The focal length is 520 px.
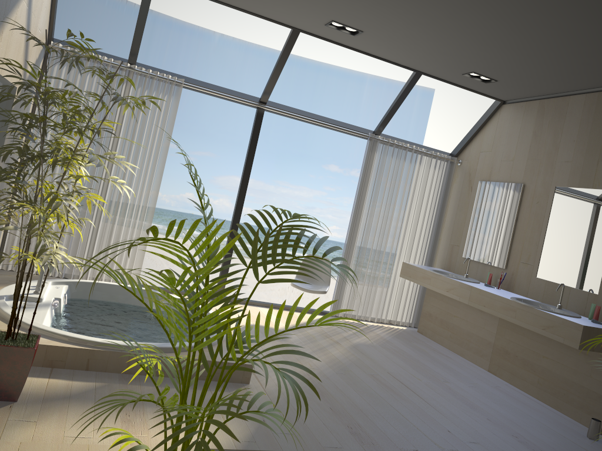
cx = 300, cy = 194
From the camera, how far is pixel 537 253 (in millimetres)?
4867

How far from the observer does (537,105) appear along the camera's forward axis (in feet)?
17.2

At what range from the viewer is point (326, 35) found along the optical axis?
484 centimetres

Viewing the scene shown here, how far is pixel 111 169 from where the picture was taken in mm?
4845

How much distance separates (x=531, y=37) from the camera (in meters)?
3.86

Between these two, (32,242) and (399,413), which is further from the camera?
(32,242)

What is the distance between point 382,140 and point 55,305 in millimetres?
3679

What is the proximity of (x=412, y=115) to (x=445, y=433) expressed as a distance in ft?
45.7

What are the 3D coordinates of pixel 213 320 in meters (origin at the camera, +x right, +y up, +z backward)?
(-0.26, -0.37, -1.53)

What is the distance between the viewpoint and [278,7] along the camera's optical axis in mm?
4405

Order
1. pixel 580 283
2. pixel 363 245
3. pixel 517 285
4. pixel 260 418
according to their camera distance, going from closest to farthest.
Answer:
pixel 260 418 < pixel 580 283 < pixel 517 285 < pixel 363 245

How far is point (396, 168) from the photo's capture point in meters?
5.92

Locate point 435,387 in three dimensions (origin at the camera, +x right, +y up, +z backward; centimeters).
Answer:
(106, -152, -409)

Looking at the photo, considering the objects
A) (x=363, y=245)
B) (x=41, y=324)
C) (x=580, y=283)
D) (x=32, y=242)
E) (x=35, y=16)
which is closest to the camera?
(x=41, y=324)

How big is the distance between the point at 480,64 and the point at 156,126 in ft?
10.0

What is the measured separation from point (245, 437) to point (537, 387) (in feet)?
9.68

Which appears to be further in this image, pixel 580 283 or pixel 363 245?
pixel 363 245

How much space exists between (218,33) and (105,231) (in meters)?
11.7

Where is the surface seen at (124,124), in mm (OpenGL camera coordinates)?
(-1664, 658, -4919)

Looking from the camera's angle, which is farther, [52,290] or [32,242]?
[32,242]

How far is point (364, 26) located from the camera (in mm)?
4383

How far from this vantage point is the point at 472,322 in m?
5.27

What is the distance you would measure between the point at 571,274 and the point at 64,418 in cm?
403
